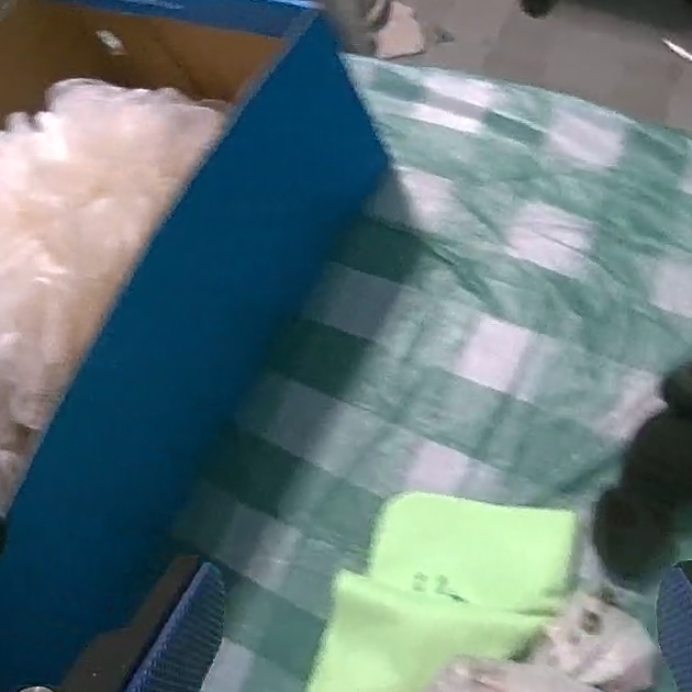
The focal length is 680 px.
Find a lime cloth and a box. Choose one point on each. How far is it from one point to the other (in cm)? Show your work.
Lime cloth: at (511, 558), depth ~ 26.4 cm
Box: at (231, 266), depth ~ 25.6 cm
Gap in the image plane ~ 16.0 cm
Depth gap = 26.4 - 25.6 = 0.8 cm
Straight-line distance = sqrt(gap in the image plane**2 + depth gap**2) = sqrt(16.0**2 + 0.8**2) = 16.0 cm
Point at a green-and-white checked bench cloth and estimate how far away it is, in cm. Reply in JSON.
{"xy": [548, 250], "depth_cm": 30.1}
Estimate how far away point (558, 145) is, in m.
0.31
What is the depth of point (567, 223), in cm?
30.2
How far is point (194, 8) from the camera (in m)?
0.25
